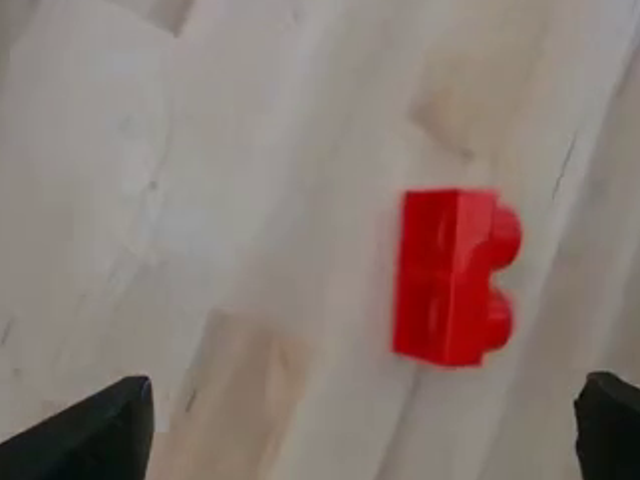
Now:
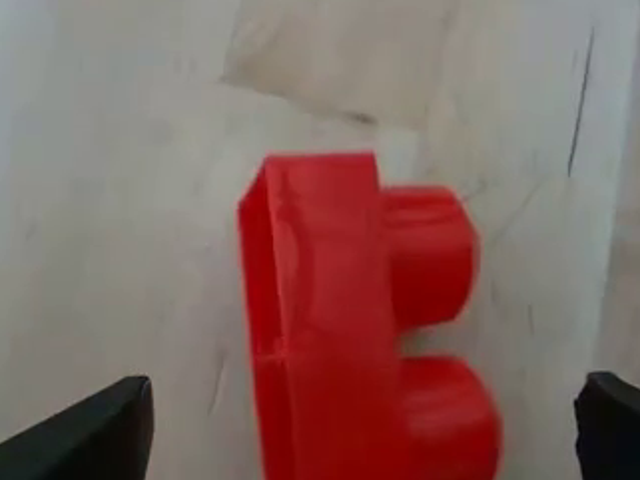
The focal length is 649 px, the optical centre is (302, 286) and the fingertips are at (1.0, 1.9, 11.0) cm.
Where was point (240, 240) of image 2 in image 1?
[402, 210]
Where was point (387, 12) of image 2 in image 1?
[491, 96]
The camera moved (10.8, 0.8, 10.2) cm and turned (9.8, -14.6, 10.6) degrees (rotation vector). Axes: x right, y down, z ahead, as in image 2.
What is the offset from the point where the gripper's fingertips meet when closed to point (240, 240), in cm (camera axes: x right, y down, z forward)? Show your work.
Match in image 1: (402, 210)
Lens distortion: small
Corrected for the turn = (402, 210) rotated by (-9.8, 14.6, -10.6) degrees = (573, 286)
Parallax in x = 573 - 240 = 333 px
Pixels from centre = 573 - 302 = 271 px
Depth = (focal length * move right - pixels from centre * move ahead) / parallax = (649 * 10.8 - 271 * 10.2) / 333 = (7009.2 - 2764.2) / 333 = 4245 / 333 = 12.7 cm
Right of the camera = (x - centre x) * depth / focal length = (240 - 302) * 12.7 / 649 = -1.2 cm
Down from the camera = (y - centre y) * depth / focal length = (240 - 286) * 12.7 / 649 = -0.9 cm
From the fingertips = (right, down, depth) - fingertips = (-1.2, -0.9, 12.7) - (1.0, 1.9, 11.0) = (-2.2, -2.8, 1.7) cm
If I closed now, would that point be between the fingertips? no
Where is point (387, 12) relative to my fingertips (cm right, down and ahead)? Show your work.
Match in image 1: (491, 96)
Lens distortion: small
Corrected for the turn = (491, 96) rotated by (-9.8, 14.6, -10.6) degrees = (644, 149)
Parallax in x = 644 - 387 = 257 px
Pixels from centre = 644 - 302 = 342 px
Depth = (focal length * move right - pixels from centre * move ahead) / parallax = (649 * 10.8 - 342 * 10.2) / 257 = (7009.2 - 3488.4) / 257 = 3520.8 / 257 = 13.7 cm
Right of the camera = (x - centre x) * depth / focal length = (387 - 302) * 13.7 / 649 = 1.8 cm
Down from the camera = (y - centre y) * depth / focal length = (12 - 286) * 13.7 / 649 = -5.8 cm
From the fingertips = (right, down, depth) - fingertips = (1.8, -5.8, 13.7) - (1.0, 1.9, 11.0) = (0.8, -7.7, 2.7) cm
If I closed now, would that point be between the fingertips? no
